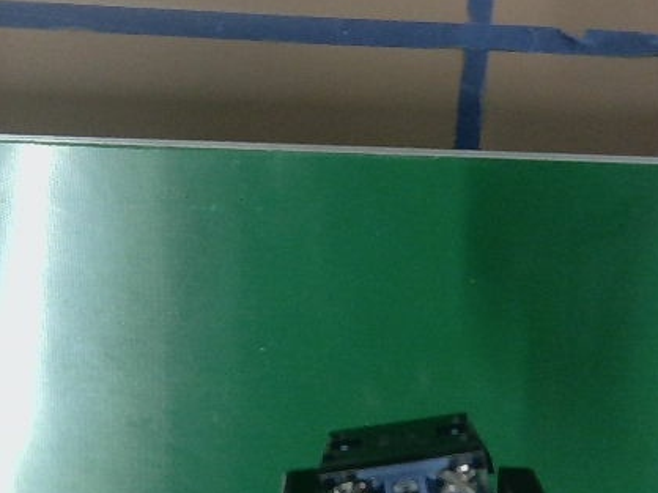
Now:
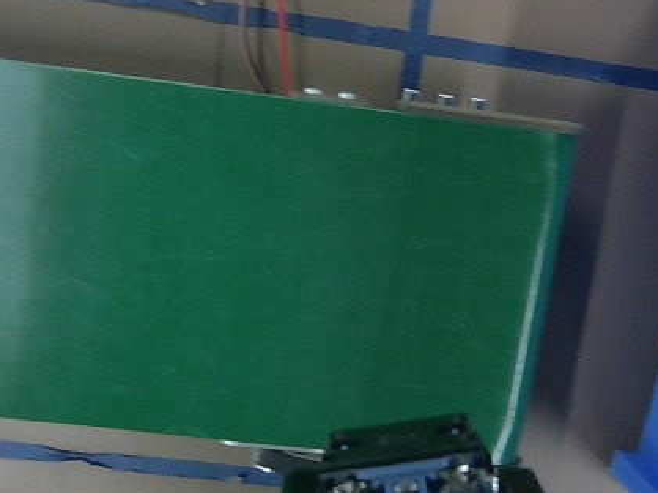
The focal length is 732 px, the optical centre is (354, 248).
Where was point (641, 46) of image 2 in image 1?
out of view
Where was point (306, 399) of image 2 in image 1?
out of view
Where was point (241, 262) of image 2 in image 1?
out of view
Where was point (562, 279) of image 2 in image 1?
out of view
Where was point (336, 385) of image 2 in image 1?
out of view
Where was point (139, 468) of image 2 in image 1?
out of view
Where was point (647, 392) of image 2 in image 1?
out of view
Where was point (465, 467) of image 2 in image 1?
moved
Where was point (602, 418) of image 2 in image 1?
out of view
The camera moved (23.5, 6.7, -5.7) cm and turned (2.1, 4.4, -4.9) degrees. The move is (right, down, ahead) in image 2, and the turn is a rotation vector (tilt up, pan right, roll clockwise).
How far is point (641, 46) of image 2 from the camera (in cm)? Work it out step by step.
Same point in image 1: out of view, so can't triangulate
Depth by eye ~ 37.4 cm
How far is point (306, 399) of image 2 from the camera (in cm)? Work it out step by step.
Same point in image 1: out of view, so can't triangulate
Depth by eye ~ 31.8 cm
